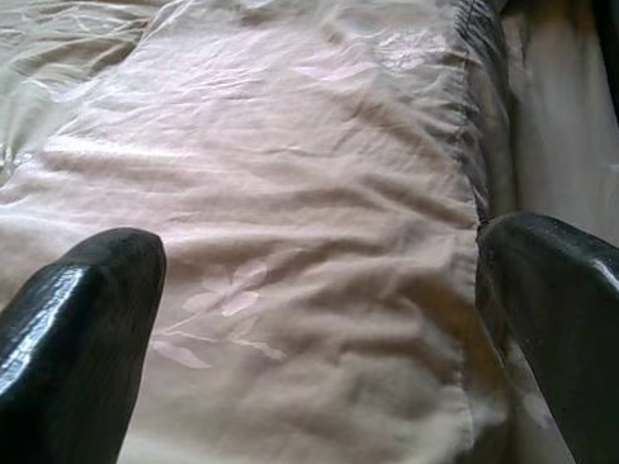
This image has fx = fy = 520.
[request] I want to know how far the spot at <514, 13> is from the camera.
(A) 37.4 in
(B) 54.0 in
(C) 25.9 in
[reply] C
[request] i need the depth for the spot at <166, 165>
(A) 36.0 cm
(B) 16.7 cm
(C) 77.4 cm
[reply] A
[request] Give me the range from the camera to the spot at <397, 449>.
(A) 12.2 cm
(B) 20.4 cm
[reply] B
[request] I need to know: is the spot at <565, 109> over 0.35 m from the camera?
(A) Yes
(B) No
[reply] A
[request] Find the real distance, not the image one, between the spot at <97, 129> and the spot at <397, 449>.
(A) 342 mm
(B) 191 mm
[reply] A
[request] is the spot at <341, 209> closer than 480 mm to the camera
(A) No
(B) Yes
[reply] B
